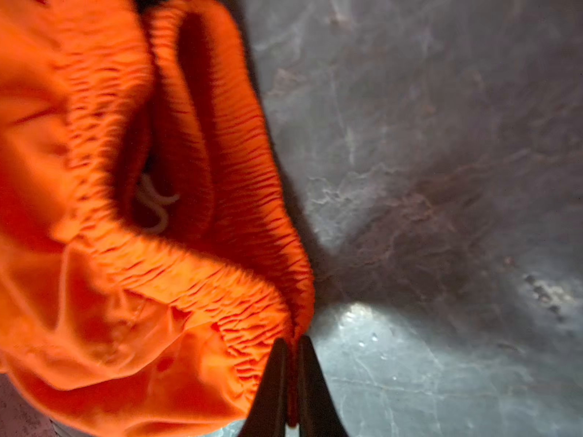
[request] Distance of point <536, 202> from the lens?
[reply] 7.0 centimeters.
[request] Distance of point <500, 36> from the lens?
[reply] 6.5 centimeters.
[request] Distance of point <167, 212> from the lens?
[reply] 11.6 centimeters.
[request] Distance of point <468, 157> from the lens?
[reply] 7.5 centimeters.
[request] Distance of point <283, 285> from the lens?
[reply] 11.1 centimeters.
